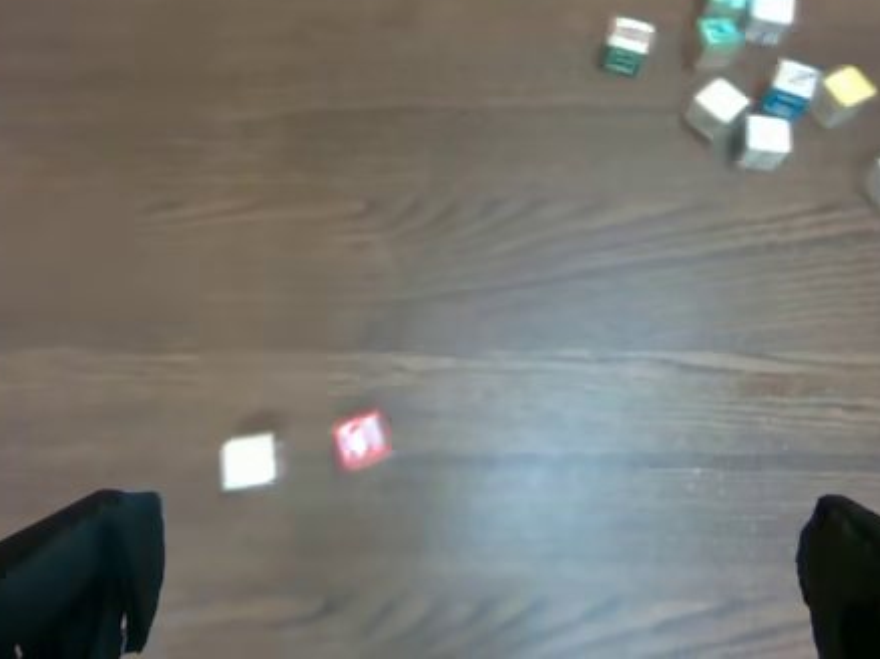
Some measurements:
For the cream-white cube at (x=250, y=463) to come late in a sideways sweep across the picture, which side should the sweep start on, left or right?
right
Which vertical edge of the frame is not the closest one to the cream-white cube at (x=250, y=463), right or left?
right
